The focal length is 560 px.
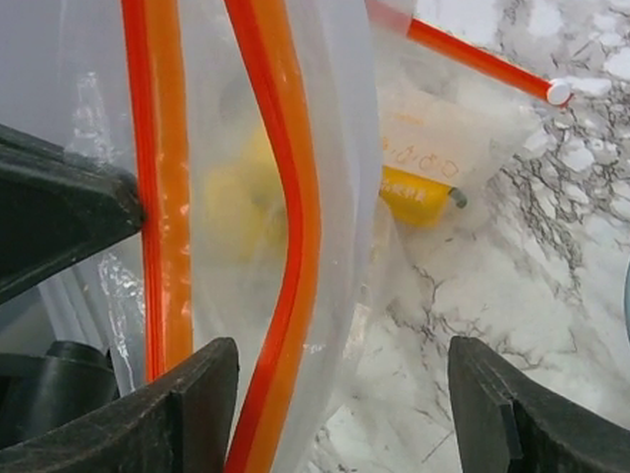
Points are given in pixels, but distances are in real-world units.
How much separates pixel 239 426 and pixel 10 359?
28.6 cm

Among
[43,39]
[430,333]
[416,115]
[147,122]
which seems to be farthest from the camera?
[43,39]

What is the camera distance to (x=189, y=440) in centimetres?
10.1

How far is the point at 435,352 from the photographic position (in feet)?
1.294

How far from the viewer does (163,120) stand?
142 millimetres

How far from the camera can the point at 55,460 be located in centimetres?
7.4

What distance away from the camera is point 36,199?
0.144m

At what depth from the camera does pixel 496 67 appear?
37.4 cm

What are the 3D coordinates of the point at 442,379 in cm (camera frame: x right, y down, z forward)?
(8.9, 10.0, 38.3)

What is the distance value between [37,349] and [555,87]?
1.733ft

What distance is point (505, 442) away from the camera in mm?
83

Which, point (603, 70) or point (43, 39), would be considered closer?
point (603, 70)

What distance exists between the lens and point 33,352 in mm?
580

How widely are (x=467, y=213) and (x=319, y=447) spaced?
0.692ft

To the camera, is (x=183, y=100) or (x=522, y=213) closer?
(x=183, y=100)

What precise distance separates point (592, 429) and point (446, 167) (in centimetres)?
30.7

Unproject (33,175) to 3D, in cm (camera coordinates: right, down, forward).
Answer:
(-6.7, -1.4, 14.2)

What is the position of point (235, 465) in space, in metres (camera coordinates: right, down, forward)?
(-0.018, 0.053, 0.128)

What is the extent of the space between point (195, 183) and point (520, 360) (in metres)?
0.291

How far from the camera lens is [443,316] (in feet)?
1.329

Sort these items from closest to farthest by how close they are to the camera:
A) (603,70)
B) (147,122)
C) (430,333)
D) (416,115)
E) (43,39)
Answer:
(147,122), (416,115), (430,333), (603,70), (43,39)

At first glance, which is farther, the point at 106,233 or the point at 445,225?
the point at 445,225

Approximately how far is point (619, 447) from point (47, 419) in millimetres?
343
